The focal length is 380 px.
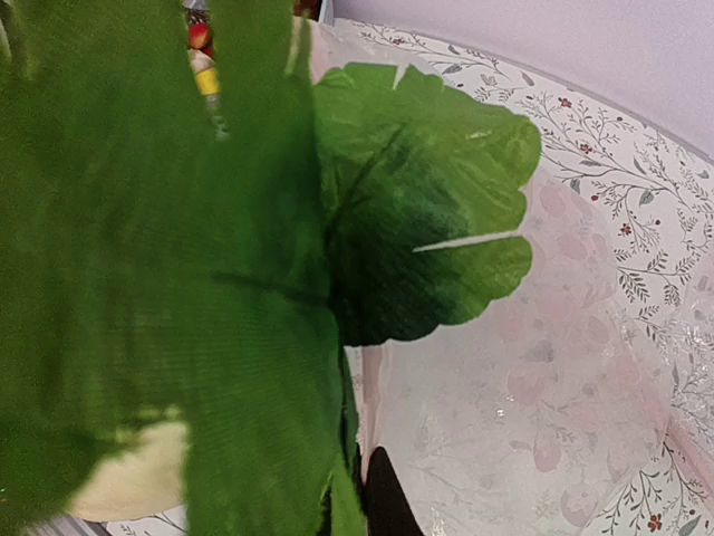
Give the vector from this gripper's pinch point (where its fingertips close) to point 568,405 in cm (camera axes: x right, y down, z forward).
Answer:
(17.5, 6.5, 17.8)

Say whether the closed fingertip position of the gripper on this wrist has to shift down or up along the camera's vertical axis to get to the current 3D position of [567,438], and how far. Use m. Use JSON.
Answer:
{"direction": "down", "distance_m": 0.090}

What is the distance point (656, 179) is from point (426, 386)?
362 millimetres

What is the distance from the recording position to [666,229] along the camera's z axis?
32.1 cm

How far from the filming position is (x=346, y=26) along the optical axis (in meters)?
0.489

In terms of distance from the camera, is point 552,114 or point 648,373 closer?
point 648,373

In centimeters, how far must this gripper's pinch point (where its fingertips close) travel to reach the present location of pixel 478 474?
21.9

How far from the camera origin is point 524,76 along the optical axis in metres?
0.418

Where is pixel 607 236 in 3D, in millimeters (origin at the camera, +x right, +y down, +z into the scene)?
(250, -30, 325)

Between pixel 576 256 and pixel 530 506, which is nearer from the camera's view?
pixel 530 506

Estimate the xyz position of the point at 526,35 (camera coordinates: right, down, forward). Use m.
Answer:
(0.223, -0.307, 0.408)

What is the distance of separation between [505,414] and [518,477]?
5.4 centimetres

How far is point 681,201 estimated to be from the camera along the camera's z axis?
0.332 m

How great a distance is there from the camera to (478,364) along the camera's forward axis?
293 millimetres

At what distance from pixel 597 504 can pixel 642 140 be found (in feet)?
1.357

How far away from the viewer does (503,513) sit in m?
0.243

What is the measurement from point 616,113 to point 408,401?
0.435 meters

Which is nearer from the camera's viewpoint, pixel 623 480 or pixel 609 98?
pixel 623 480

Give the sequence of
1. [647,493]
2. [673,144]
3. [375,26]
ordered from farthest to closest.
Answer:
[375,26] → [673,144] → [647,493]

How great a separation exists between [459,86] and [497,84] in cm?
5.1

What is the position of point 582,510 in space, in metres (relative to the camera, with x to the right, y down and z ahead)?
(0.187, 0.204, 0.233)

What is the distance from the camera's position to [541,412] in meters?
0.272

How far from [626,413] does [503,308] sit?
6.08 inches

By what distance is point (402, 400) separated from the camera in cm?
28.8

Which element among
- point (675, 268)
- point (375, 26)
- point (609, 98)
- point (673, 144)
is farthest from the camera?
point (375, 26)

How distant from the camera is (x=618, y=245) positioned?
0.320 meters
